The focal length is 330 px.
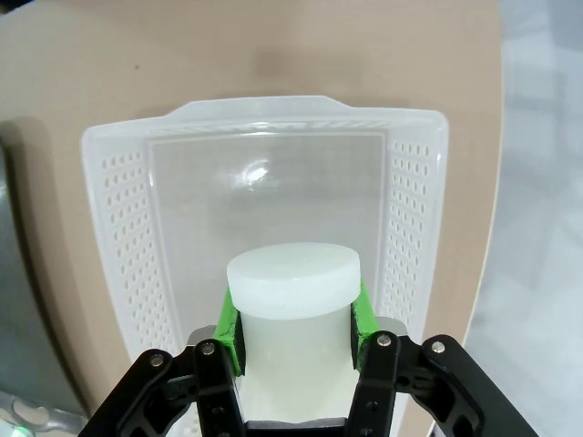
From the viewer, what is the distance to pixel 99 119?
22.7 centimetres

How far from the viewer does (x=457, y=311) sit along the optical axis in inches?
11.59

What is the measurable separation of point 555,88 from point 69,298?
1.066 meters

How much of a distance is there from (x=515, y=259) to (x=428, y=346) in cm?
101.6

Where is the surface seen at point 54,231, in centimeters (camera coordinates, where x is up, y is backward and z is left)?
(-0.4, -25.5, 22.5)

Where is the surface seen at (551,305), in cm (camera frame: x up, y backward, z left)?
(-23.8, -76.3, -78.7)

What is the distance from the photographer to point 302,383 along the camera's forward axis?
120 millimetres

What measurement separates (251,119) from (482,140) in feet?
0.652

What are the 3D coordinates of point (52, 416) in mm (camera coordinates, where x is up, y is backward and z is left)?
(-276, -330, 351)

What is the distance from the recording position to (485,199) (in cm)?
26.0

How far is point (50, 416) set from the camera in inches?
13.00

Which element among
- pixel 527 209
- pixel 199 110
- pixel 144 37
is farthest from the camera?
pixel 527 209

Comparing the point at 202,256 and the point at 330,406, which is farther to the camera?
the point at 202,256

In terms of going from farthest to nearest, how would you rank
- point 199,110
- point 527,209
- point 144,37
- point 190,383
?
point 527,209
point 144,37
point 199,110
point 190,383

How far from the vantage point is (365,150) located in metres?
0.244

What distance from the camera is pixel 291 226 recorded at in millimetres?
261

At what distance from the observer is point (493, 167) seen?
0.250m

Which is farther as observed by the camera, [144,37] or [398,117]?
[144,37]

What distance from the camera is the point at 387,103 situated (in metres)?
0.233

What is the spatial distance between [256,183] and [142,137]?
0.318ft

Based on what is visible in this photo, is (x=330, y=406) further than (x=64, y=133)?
No

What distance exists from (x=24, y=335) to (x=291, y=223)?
1.155 ft

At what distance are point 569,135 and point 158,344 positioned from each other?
96.8 cm
